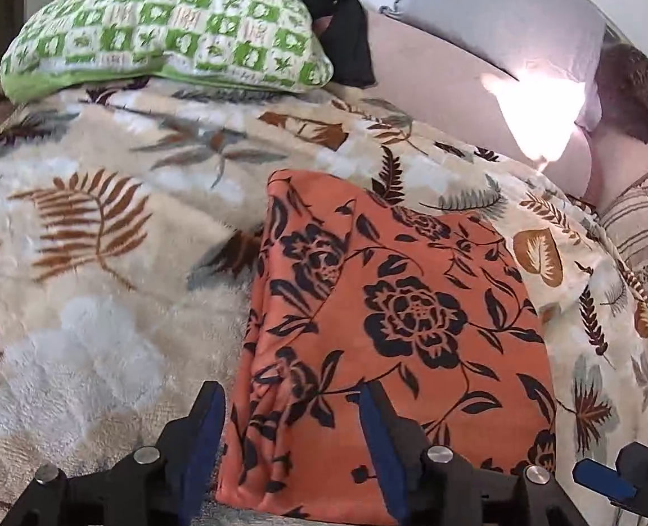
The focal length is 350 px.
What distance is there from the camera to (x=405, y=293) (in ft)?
0.757

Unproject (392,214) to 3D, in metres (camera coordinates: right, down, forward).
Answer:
(0.061, -0.044, 0.302)

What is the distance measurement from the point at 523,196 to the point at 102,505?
0.719 metres

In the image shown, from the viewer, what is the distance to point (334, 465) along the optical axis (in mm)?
140

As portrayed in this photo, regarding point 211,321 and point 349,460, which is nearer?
point 349,460

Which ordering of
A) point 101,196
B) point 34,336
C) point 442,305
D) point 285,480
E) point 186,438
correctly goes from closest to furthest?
point 186,438 → point 285,480 → point 34,336 → point 442,305 → point 101,196

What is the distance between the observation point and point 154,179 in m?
0.300

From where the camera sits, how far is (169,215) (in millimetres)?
263

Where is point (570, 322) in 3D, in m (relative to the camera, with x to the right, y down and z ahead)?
(0.339, 0.069, 0.379)

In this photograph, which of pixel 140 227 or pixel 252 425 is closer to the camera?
pixel 252 425

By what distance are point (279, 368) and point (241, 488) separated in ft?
0.202

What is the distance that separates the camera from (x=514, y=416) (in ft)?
0.627

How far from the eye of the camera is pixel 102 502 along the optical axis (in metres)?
0.051

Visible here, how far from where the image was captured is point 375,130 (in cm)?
53.0

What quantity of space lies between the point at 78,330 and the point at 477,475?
0.707ft

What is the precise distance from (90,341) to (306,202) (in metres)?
0.179

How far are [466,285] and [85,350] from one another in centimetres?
27.5

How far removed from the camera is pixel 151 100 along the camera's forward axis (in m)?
0.377

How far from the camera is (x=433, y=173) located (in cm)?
49.6

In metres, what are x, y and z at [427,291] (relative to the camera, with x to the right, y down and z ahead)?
(0.075, 0.019, 0.240)

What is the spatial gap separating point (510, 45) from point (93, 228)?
0.873 meters

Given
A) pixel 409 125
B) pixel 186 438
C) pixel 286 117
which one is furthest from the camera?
pixel 409 125

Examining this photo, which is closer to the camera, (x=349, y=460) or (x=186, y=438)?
(x=186, y=438)
